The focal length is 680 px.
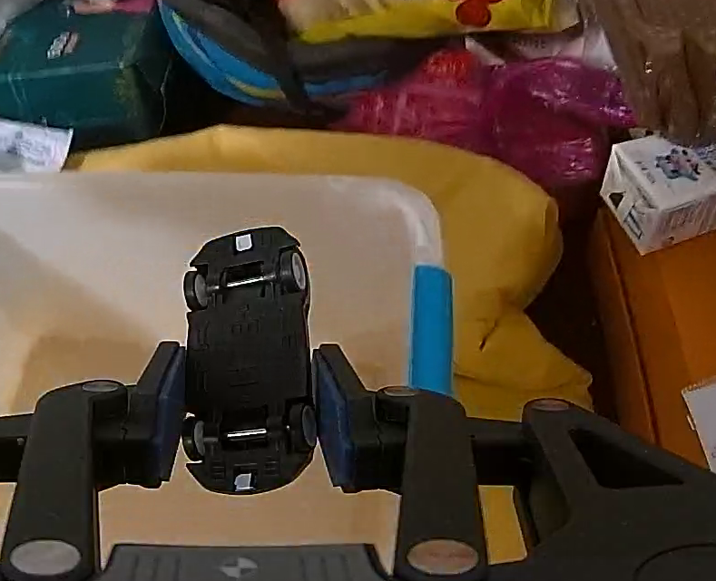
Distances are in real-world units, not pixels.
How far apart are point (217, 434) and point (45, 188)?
0.792 feet

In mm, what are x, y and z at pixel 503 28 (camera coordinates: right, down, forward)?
(99, -166, 411)

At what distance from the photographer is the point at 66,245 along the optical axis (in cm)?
34.7

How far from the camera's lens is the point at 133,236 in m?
0.338

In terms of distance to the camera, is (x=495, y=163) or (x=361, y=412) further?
(x=495, y=163)

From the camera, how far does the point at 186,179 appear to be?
1.023ft

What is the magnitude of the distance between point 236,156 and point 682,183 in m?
0.284

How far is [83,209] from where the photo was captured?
12.74 inches

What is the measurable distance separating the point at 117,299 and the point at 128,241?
55 mm

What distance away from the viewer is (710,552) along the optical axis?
0.197 feet

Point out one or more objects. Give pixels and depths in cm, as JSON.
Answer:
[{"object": "small white carton", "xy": [703, 189], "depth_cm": 30.9}, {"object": "black toy car", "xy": [247, 355], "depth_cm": 13.6}, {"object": "yellow cloth", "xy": [492, 219], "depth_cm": 36.7}]

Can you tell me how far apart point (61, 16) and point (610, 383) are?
0.512m

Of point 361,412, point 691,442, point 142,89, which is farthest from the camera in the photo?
point 142,89

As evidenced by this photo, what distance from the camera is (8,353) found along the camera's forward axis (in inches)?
15.11

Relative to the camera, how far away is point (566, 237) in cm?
44.4

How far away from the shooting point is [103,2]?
50.2 centimetres

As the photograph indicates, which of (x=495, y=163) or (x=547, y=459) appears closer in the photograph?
(x=547, y=459)

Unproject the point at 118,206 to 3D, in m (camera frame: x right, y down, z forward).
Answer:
(-0.119, -0.041, 0.321)
